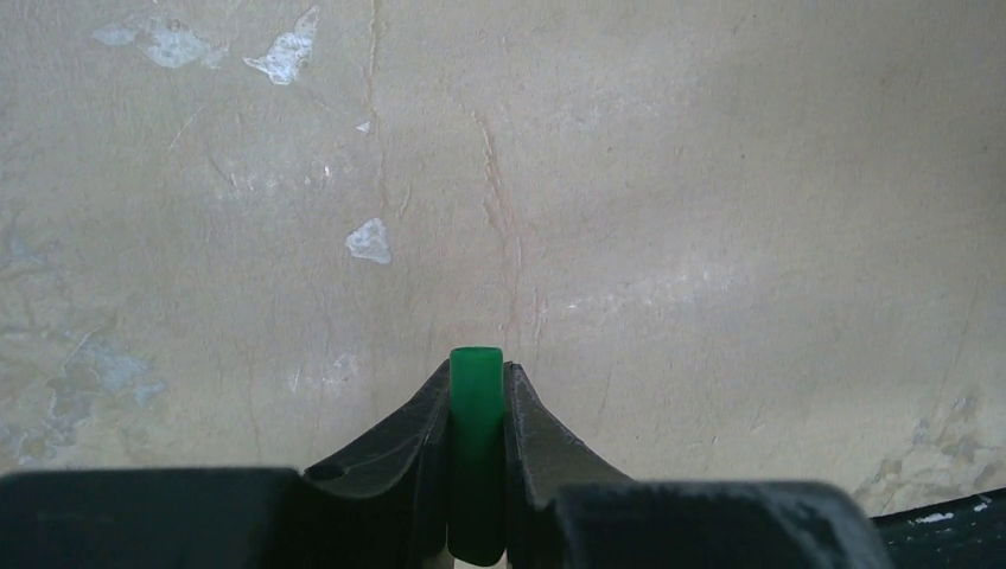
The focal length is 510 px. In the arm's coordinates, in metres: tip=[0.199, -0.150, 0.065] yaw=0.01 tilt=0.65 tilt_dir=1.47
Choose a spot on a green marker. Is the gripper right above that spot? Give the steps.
Green marker: at (476, 362)
Spot straight below the gripper: (483, 372)
Error right in the picture ≈ -0.003 m
Error up in the picture ≈ 0.019 m
Picture right, in the arm's axes = (cos(yaw), sin(yaw)) = (cos(0.01), sin(0.01)) = (1.000, 0.010)
Picture up, in the arm's axes = (-sin(yaw), cos(yaw)) = (-0.010, 1.000)
Move = error right × picture right + error up × picture up = -0.003 × (1.000, 0.010) + 0.019 × (-0.010, 1.000) = (-0.003, 0.019) m
New position = tip + move = (0.199, -0.150) + (-0.003, 0.019) = (0.196, -0.131) m
Distance to move = √((-0.003)² + 0.019²) = 0.019 m
Lined up (within 0.02 m)? 0.019 < 0.02, so yes
